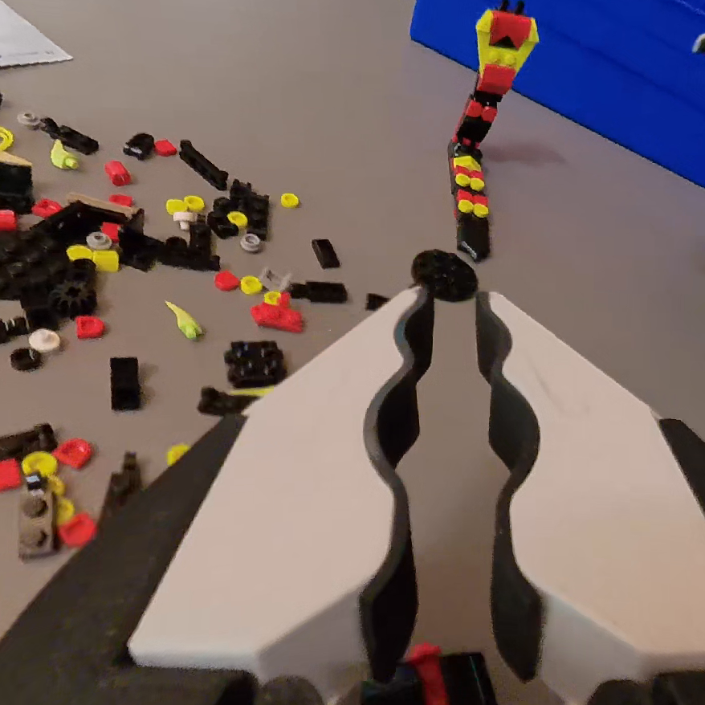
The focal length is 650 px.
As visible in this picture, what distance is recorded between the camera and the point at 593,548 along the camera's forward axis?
0.232ft

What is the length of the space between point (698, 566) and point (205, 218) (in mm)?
245

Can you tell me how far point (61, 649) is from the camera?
70 mm

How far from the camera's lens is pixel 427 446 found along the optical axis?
0.23 meters

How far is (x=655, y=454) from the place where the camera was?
0.270 feet

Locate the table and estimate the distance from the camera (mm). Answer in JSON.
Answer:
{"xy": [211, 49], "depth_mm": 381}

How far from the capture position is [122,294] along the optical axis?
0.25 metres

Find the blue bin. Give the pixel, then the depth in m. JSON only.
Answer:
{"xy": [595, 15], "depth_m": 0.397}

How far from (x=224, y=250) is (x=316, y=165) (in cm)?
8.6

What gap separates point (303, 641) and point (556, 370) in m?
0.06

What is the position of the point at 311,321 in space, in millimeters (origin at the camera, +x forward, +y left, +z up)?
(262, 13, 12)

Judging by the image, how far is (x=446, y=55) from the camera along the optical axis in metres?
0.46

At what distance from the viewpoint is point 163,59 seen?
36.0 centimetres

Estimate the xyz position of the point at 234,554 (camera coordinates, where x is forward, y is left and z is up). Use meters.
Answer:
(0.077, 0.012, -0.023)

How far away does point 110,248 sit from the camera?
0.854 feet
